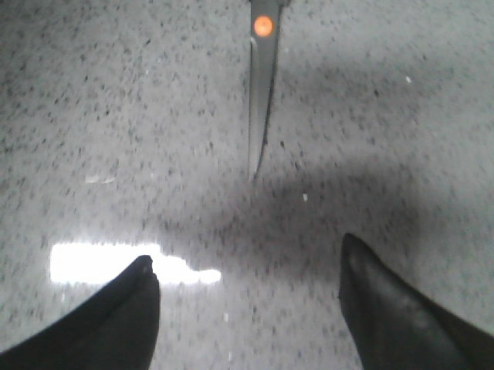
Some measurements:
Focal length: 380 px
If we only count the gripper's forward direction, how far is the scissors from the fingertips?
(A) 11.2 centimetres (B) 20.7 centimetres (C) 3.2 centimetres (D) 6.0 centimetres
(A) 11.2 centimetres
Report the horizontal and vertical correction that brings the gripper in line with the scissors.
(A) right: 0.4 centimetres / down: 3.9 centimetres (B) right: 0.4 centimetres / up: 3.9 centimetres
(B) right: 0.4 centimetres / up: 3.9 centimetres
